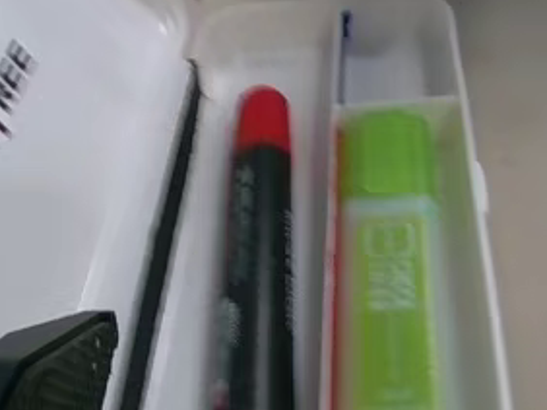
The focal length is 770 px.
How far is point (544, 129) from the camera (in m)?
0.232
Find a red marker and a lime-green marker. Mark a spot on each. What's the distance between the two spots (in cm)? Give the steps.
Red marker: pixel (251, 300), depth ≈ 18.2 cm
Lime-green marker: pixel (392, 304), depth ≈ 17.7 cm
Offset in the image plane ≈ 3.3 cm
Depth offset = 18.2 - 17.7 = 0.5 cm
Straight-line distance = √(offset in the image plane² + depth offset²) = √(3.3² + 0.5²) = 3.3 cm
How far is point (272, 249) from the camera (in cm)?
19.2
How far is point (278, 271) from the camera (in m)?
0.189
